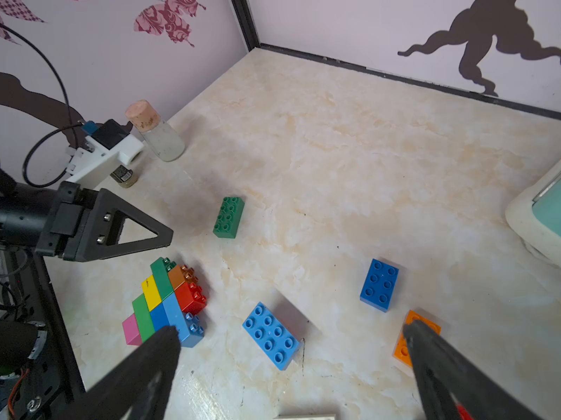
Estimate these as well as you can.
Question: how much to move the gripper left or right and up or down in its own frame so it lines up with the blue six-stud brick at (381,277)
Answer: It's 108 mm right and 119 mm down.

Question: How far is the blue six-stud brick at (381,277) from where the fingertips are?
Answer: About 230 mm straight-line.

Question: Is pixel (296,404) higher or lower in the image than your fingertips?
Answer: In the image, pixel (296,404) appears lower than the fingertips.

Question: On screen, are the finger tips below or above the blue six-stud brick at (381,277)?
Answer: The finger tips appear below the blue six-stud brick at (381,277) in the image.

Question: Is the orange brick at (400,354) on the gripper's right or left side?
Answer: Right, that's it.

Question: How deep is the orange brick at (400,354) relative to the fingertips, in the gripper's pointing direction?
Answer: About 99 mm.

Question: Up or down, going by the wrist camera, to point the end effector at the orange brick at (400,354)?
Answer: Shift down.

